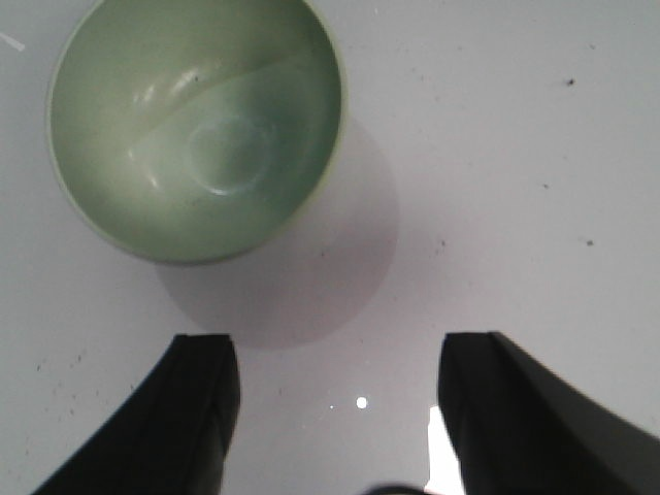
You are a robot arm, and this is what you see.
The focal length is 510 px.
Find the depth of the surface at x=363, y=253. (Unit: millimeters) approximately 264 mm
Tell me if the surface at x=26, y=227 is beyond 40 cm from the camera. no
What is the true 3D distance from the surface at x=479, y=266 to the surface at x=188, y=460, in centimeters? approximately 20.5 cm
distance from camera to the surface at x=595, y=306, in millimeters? approximately 248 mm
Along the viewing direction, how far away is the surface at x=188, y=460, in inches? approximately 3.1 in
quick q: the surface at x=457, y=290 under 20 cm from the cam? no
